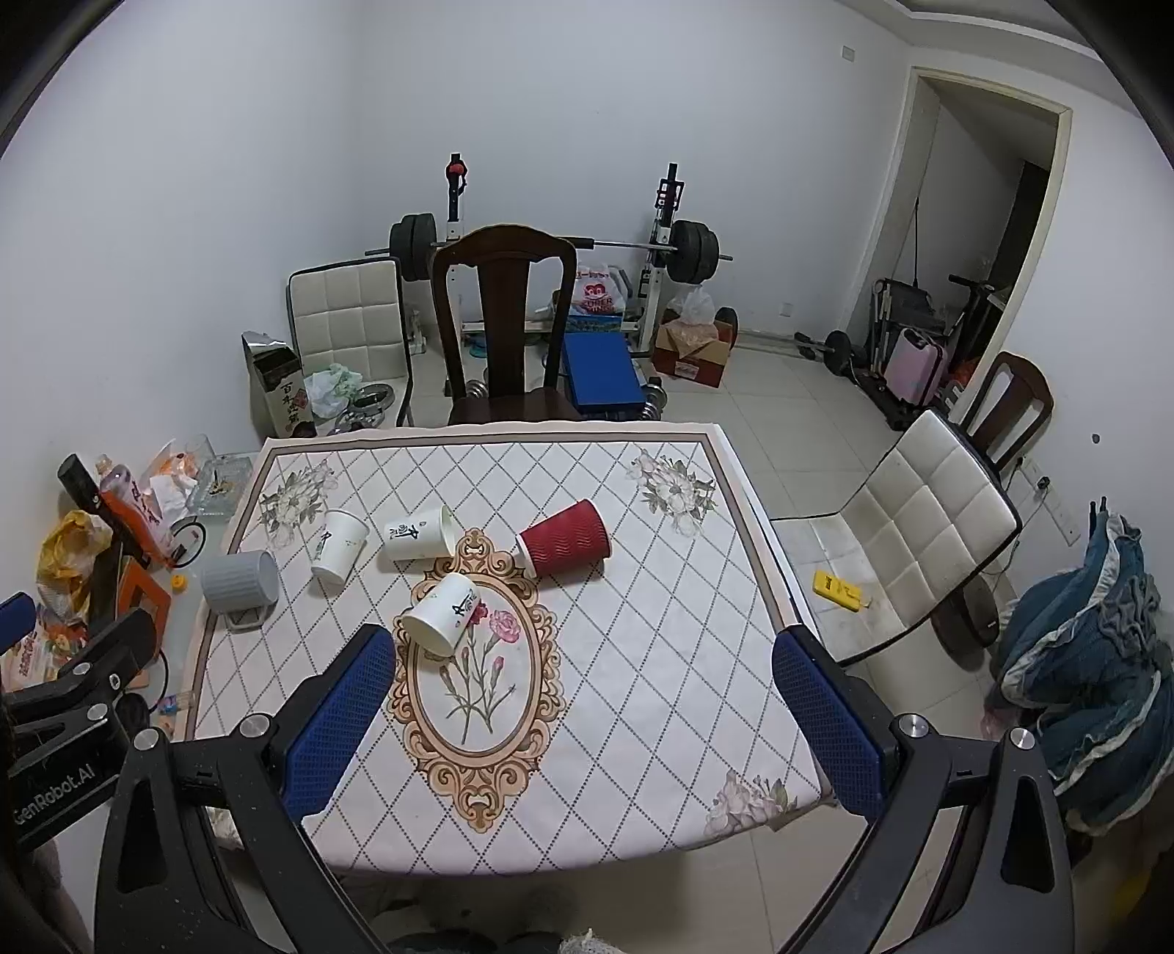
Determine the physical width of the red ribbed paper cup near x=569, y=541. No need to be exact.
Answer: About 7 cm across.
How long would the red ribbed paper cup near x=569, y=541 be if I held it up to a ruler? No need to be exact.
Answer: Roughly 12 cm.
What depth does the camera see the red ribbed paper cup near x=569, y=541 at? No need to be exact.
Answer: Somewhere near 58 cm.
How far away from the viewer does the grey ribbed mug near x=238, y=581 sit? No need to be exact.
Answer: Depth: 47 cm.
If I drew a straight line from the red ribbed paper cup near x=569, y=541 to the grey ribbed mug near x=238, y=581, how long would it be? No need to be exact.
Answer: My estimate is 46 cm.
